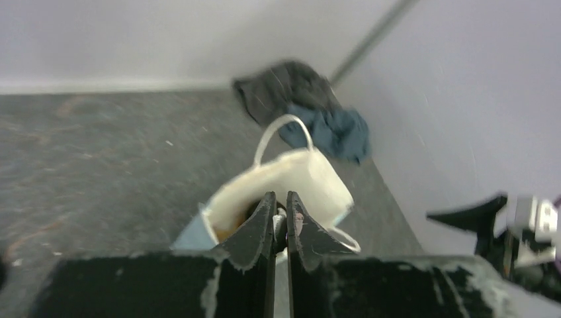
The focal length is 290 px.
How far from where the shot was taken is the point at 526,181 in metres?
0.701

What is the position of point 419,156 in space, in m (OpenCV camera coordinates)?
(0.423, -0.013, 0.897)

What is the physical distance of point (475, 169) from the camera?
2.563ft

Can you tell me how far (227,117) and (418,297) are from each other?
768 millimetres

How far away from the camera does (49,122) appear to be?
54.8 centimetres

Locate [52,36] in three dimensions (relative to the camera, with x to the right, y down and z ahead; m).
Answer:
(-0.417, -0.222, 0.509)

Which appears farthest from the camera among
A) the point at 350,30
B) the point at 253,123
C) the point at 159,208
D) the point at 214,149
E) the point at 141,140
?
the point at 350,30

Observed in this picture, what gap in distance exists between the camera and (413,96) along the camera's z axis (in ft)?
2.890

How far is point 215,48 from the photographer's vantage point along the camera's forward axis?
0.704 m

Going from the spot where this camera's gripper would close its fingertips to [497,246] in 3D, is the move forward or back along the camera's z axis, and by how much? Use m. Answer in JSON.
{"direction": "forward", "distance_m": 0.226}

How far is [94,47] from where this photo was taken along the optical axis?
56.2 cm

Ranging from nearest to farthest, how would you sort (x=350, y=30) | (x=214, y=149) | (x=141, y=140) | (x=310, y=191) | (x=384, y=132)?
(x=310, y=191) → (x=141, y=140) → (x=214, y=149) → (x=350, y=30) → (x=384, y=132)

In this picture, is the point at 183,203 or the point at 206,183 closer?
the point at 183,203

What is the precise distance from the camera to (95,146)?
1.866 feet

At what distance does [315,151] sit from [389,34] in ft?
2.069

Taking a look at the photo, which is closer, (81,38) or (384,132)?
(81,38)

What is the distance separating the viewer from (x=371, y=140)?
102.0 cm

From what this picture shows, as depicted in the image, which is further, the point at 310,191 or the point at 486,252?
the point at 310,191

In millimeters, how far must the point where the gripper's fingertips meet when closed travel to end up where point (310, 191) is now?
374

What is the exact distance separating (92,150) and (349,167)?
684mm

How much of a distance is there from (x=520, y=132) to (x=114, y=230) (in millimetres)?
925

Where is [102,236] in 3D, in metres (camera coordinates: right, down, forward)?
(-0.324, 0.135, 0.503)

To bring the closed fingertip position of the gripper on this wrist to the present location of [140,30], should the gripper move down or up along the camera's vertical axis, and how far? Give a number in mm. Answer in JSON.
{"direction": "up", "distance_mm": 281}

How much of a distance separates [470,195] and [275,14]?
2.356ft

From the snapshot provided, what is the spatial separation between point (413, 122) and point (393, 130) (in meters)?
0.069

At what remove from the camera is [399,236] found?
87.8cm

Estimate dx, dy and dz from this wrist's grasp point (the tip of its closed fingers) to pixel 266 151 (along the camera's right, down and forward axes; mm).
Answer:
(-49, -42, 628)
